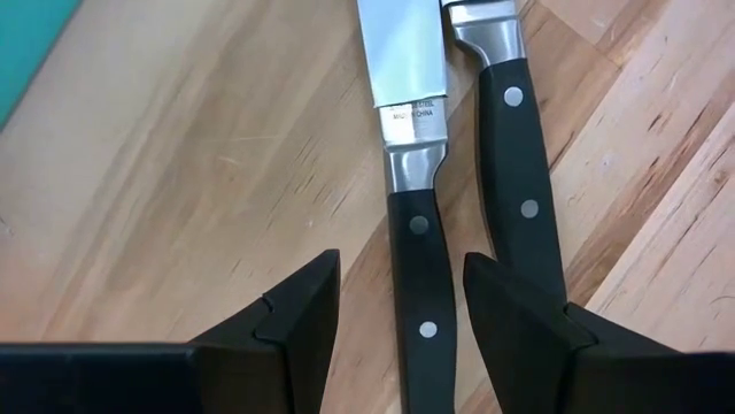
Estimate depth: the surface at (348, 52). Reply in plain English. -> 4.9 inches.
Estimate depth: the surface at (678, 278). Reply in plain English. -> 5.8 inches.
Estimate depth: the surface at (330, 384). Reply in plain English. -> 5.6 inches.
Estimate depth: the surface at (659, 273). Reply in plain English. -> 5.8 inches.
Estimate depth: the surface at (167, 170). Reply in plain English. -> 4.9 inches.
